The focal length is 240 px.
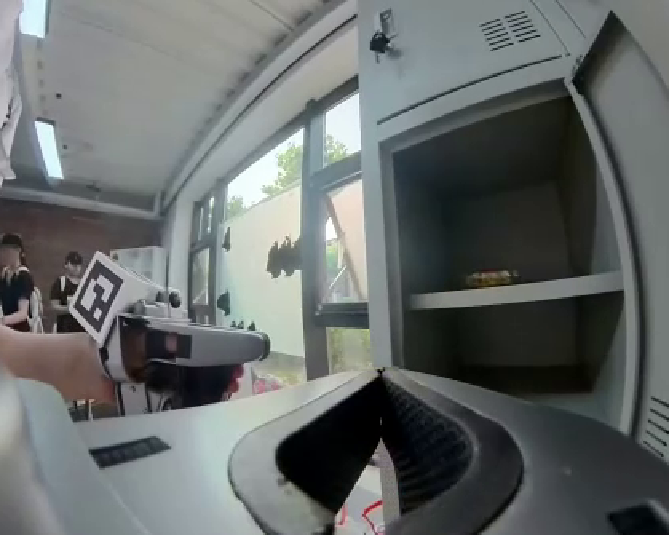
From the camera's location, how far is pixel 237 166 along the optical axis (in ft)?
8.081

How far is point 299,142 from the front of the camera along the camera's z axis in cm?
178.3

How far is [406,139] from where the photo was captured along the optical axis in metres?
0.285

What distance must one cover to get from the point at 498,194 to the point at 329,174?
112.0 centimetres

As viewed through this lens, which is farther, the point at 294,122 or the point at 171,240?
the point at 171,240

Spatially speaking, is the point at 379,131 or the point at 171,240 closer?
the point at 379,131

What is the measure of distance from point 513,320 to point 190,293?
3646mm

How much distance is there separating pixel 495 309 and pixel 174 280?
3642 mm

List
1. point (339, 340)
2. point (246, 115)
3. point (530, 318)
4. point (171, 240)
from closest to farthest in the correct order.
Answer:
point (530, 318) → point (339, 340) → point (246, 115) → point (171, 240)

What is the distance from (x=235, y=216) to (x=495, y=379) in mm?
2513

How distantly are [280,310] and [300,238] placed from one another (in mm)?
587

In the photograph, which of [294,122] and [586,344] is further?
[294,122]

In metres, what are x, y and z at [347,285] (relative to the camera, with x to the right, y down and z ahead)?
(0.072, 0.102, 1.397)

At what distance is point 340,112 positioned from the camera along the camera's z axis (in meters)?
1.484

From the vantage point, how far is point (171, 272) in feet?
10.073

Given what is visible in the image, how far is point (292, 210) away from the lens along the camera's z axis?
1.749m

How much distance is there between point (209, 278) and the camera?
2.674 m

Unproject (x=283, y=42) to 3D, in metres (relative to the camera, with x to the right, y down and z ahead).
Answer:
(-0.428, -1.548, 1.307)

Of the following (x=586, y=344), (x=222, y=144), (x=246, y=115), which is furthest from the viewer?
(x=222, y=144)

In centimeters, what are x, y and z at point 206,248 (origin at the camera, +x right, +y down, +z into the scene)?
(-157.1, -21.7, 287.1)

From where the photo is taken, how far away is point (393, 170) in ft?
1.006

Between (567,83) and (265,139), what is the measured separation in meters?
2.350

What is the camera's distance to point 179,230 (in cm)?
316.0
